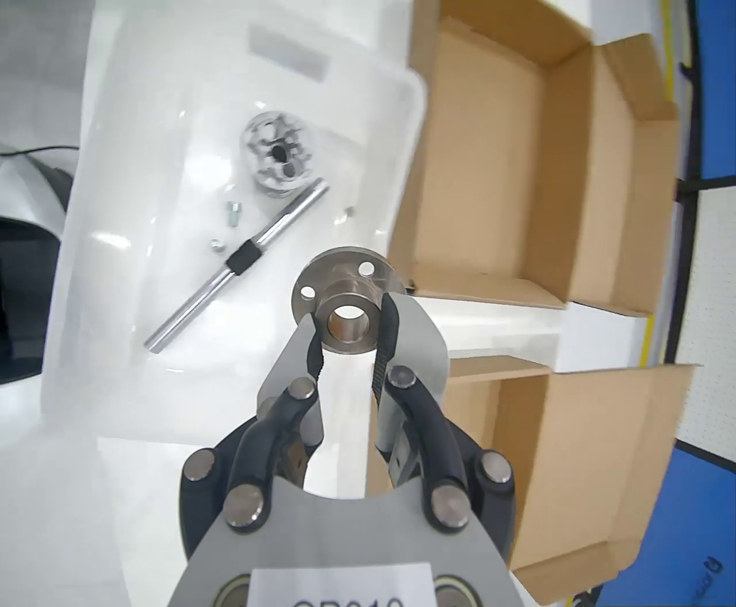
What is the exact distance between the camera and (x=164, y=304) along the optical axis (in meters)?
0.26

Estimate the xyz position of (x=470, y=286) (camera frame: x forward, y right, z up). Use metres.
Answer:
(0.298, 0.118, 0.013)

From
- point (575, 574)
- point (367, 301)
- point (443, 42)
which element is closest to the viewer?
point (367, 301)

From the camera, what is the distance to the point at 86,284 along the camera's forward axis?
0.23 meters

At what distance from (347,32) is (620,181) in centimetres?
46.3

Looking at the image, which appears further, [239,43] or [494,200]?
[494,200]

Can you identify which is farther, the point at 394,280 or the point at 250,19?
the point at 250,19

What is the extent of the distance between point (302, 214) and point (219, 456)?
9.58 inches

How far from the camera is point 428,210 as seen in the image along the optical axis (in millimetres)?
326

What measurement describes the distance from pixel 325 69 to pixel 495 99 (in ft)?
0.71

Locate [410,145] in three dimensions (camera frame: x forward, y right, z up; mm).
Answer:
(234, 42, 133)

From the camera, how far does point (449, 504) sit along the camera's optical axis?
0.06 meters

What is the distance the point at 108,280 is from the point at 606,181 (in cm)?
64.4

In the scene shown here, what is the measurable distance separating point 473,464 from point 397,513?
0.03 metres

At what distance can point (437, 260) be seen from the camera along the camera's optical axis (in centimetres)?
34.1

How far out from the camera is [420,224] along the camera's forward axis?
12.82 inches

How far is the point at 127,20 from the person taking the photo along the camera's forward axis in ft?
0.69

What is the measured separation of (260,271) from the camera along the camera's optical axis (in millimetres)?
279

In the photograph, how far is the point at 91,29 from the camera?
0.20 m

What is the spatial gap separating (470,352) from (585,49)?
41.3 centimetres

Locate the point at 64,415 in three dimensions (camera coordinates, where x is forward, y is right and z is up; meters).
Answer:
(0.235, -0.270, -0.105)

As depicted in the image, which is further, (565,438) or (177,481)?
(565,438)

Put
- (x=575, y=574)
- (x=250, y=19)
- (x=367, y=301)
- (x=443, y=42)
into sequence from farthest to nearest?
(x=575, y=574), (x=443, y=42), (x=250, y=19), (x=367, y=301)
